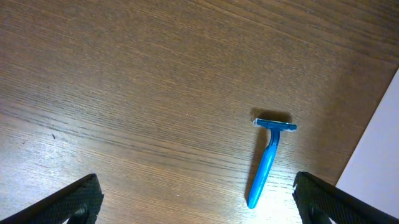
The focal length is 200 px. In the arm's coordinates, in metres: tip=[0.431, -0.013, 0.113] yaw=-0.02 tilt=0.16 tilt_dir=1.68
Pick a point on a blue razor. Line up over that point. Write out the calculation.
Blue razor: pixel (269, 158)
Where the gripper would land: (202, 110)
Error right in the image: about 0.070 m
Error up in the image: about -0.047 m
Image right, in the arm's axes = (cos(yaw), sin(yaw)) = (cos(-0.02), sin(-0.02)) = (1.000, -0.020)
Image up, in the arm's axes = (-sin(yaw), cos(yaw)) = (0.020, 1.000)
Move = error right * image right + error up * image up = 0.070 * (1.000, -0.020) + (-0.047) * (0.020, 1.000) = (0.069, -0.048) m
Target = tip + move = (0.431, -0.013) + (0.069, -0.048) = (0.500, -0.061) m
Distance to move = sqrt(0.069^2 + (-0.048)^2) = 0.084 m
Already lined up (within 0.02 m)? 0.084 >= 0.02, so no
